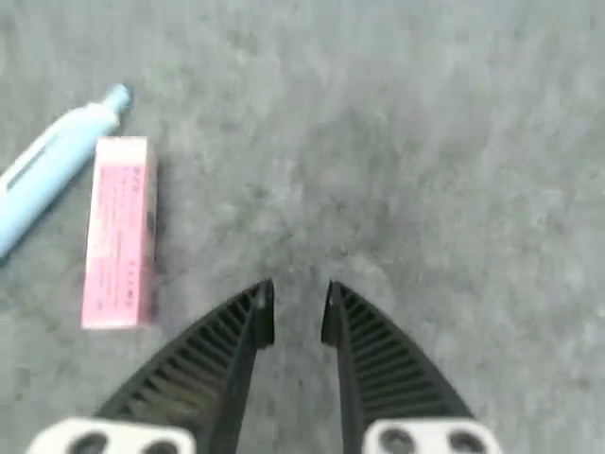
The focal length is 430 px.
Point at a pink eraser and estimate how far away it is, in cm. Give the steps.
Pixel: (118, 232)
Opposite edges: (115, 328), (127, 137)
Span in pixels = √((127 − 115)² + (328 − 137)²) = 191 px
Actual span ≈ 6.0 cm
Depth = focal length × actual span / span in pixels = 430 × 6.0 / 191 = 13.5 cm
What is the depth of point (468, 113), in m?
0.180
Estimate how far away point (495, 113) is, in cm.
18.2
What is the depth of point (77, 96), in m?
0.150
